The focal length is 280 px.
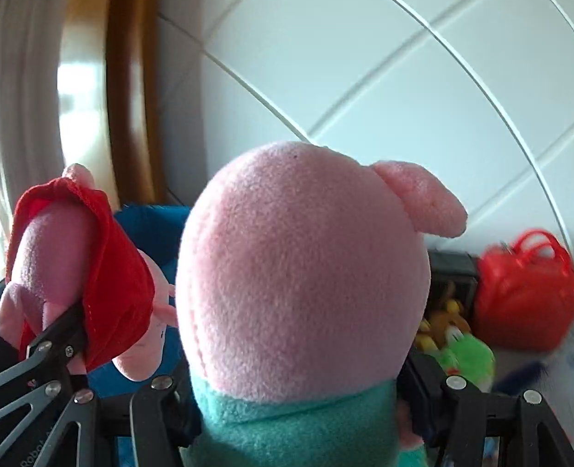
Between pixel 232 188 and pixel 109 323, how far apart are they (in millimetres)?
98

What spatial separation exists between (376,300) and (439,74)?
0.678m

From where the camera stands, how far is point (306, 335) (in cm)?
6.5

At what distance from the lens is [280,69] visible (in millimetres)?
629

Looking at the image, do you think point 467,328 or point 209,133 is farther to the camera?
point 209,133

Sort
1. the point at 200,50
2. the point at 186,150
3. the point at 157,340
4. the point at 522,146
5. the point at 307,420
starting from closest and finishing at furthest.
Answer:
1. the point at 307,420
2. the point at 157,340
3. the point at 522,146
4. the point at 200,50
5. the point at 186,150

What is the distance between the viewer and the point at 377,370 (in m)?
0.071

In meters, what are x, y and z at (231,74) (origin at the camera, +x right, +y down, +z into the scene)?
(-0.154, -0.430, 0.668)

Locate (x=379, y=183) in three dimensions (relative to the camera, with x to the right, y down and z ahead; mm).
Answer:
(27, -15, 79)

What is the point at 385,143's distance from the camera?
0.626 m

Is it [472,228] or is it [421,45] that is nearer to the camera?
[421,45]

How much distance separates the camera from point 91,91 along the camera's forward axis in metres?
0.629

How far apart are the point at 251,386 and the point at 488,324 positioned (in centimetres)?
68.3

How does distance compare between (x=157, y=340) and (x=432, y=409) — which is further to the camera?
(x=157, y=340)

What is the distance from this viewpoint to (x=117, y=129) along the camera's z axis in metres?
0.706

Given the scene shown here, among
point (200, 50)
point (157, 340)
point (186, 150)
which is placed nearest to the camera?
point (157, 340)

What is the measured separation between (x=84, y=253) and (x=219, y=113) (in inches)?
27.76

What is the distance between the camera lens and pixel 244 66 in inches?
25.59

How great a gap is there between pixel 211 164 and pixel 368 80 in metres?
0.485

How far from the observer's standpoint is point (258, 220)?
70 mm

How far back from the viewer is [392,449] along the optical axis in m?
0.065

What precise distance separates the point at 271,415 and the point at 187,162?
84.5 centimetres

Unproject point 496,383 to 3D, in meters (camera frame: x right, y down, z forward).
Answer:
(0.445, 0.314, 0.413)
